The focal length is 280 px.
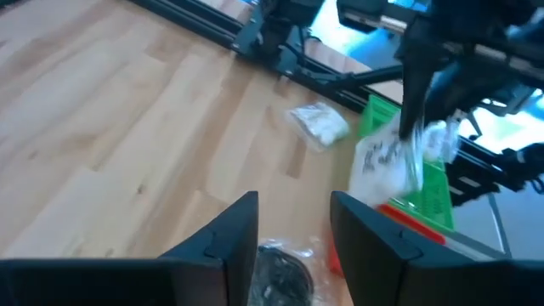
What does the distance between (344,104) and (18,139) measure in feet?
1.659

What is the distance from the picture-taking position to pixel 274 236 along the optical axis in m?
0.356

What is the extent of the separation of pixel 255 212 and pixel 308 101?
1.517ft

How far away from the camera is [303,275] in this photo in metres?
0.334

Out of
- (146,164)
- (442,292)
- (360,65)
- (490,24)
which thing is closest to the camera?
(442,292)

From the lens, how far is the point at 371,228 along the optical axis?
0.073 m

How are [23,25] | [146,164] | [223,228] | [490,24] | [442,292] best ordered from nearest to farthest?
[442,292], [223,228], [490,24], [146,164], [23,25]

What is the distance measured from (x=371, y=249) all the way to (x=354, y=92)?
535 millimetres

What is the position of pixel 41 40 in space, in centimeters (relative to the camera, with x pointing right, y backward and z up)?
(-33.1, -38.7, 16.4)

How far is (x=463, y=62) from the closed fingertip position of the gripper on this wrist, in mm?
175

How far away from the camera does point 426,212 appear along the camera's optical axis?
0.455 metres

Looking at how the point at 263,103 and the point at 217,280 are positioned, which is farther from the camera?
the point at 263,103

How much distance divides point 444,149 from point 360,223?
0.472m

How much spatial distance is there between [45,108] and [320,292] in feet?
1.347

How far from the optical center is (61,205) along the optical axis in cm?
28.9

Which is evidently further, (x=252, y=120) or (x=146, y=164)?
(x=252, y=120)

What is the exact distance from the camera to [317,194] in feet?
1.372

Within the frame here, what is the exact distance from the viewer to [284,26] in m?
0.476

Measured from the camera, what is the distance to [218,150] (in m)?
0.397

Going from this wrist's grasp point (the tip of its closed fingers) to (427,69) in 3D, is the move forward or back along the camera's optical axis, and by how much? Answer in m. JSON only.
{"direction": "forward", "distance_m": 0.094}

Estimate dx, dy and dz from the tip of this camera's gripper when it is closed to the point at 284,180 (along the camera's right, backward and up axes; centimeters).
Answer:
(0.5, -30.0, -1.8)

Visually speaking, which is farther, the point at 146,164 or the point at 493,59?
the point at 146,164

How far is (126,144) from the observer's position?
1.151 ft

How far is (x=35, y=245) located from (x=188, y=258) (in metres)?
0.303

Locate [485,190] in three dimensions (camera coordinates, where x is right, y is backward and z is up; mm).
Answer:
(487, -625, -81)

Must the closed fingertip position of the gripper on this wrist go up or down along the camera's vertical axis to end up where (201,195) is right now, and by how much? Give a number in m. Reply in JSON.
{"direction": "down", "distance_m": 0.031}

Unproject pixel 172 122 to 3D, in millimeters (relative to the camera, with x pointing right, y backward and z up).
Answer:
(-145, -394, 47)
